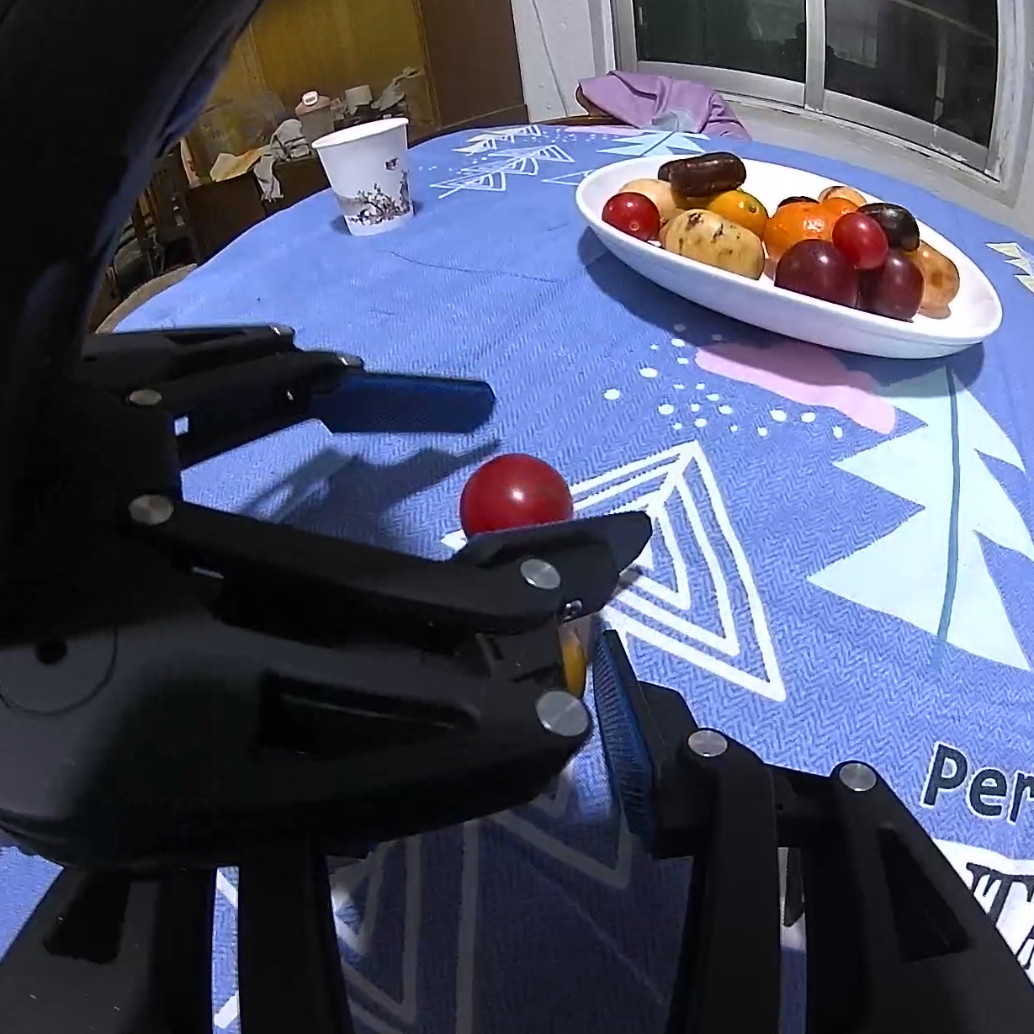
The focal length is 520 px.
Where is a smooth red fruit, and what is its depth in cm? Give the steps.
Location: (515, 489)
Endpoints: (460, 499), (565, 482)
Size in the image = √((565 − 460)² + (499 − 482)²) = 106 px
Physical size ≈ 2.8 cm
Depth = focal length × physical size ÷ size in the image = 520 × 2.8 ÷ 106 = 13.7 cm
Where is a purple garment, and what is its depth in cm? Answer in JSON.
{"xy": [655, 101], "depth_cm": 82.1}
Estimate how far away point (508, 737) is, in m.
0.06
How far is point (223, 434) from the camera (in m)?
0.11
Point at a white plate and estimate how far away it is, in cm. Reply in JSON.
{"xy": [767, 306], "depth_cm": 16.9}
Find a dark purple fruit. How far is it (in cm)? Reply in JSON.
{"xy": [888, 291], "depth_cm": 17.8}
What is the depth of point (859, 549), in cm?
13.8
